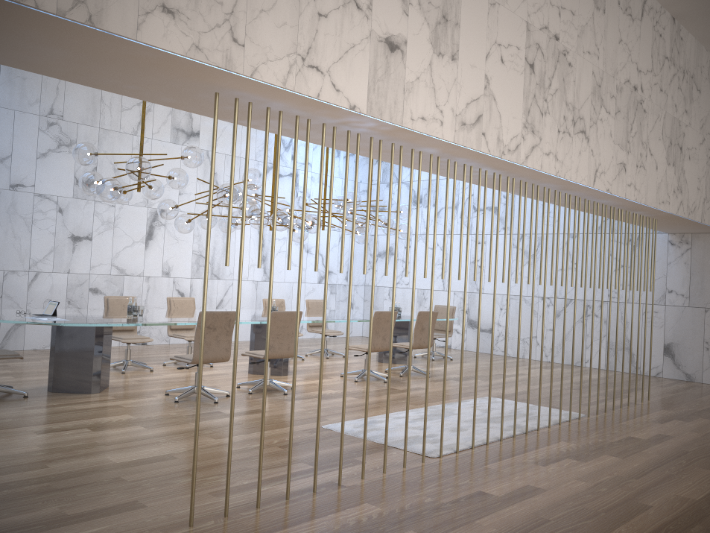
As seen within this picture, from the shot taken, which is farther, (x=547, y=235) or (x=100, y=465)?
(x=547, y=235)

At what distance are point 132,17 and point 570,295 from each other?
1107 cm

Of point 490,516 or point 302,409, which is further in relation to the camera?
point 302,409

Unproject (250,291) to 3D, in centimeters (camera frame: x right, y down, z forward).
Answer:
(-217, 53, 1369)

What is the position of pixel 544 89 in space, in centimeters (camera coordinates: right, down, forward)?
(172, -161, 602)

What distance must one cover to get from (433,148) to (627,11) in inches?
148

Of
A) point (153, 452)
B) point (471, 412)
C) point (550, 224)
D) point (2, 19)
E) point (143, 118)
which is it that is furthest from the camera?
point (550, 224)

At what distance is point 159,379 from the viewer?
842cm

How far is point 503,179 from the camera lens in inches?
260

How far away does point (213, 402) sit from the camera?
7197 mm

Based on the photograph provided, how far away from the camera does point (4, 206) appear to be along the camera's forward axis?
33.2 ft

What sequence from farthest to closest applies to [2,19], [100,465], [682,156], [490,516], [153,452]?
1. [682,156]
2. [153,452]
3. [100,465]
4. [490,516]
5. [2,19]

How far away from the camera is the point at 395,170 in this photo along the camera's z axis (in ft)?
51.8

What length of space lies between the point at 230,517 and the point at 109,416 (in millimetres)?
2866

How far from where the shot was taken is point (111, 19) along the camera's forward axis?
299 cm

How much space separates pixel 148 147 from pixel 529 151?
26.6 feet

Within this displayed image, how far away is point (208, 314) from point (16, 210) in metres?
5.08

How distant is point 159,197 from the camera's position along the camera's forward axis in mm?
8596

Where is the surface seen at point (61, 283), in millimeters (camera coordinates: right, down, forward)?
(-4834, 282, 10809)

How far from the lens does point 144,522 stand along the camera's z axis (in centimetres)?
372

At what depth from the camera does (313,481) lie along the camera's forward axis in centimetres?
465

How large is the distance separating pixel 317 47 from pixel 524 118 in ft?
8.20

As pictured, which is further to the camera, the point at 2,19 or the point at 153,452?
the point at 153,452
